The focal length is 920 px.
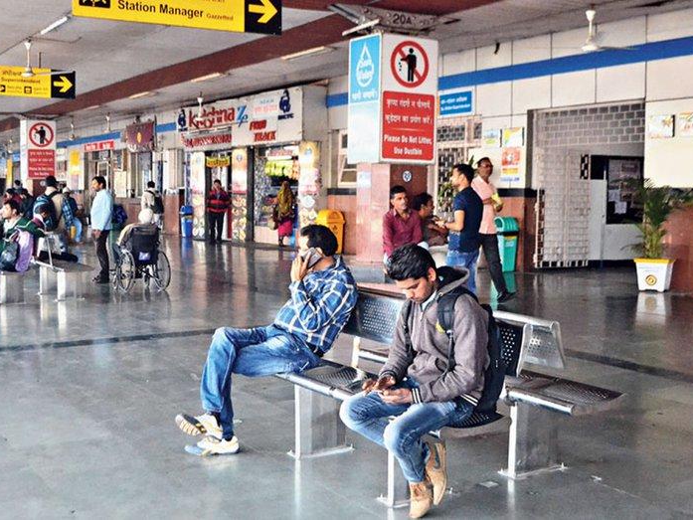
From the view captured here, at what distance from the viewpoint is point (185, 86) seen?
19.7 meters

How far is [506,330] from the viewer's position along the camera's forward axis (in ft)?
14.0

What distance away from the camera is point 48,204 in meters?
12.2

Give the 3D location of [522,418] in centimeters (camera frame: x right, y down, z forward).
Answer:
(81, 73, 424)

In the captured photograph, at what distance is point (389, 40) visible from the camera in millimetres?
10425

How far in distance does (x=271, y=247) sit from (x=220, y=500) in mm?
16533

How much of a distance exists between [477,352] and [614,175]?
12.7m

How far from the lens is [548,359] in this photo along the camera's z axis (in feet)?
14.0

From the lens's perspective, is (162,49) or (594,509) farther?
(162,49)

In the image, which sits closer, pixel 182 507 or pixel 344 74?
pixel 182 507

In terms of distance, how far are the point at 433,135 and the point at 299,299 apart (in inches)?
253

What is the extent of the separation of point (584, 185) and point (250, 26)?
26.3 ft

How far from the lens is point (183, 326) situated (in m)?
8.77

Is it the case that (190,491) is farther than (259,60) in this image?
No

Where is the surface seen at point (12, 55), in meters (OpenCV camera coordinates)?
(-5.66, -3.47, 15.54)

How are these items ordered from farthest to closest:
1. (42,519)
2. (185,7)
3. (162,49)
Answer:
(162,49)
(185,7)
(42,519)

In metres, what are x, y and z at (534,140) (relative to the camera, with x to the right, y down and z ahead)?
(2.94, -1.87, 14.40)

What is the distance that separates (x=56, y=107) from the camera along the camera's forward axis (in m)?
24.7

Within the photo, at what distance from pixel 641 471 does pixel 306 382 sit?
5.42 feet

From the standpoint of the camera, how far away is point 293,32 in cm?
1341

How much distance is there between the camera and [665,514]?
380 cm

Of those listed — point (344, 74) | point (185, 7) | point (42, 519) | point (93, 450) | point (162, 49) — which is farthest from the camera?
point (344, 74)

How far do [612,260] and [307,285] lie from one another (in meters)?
11.9
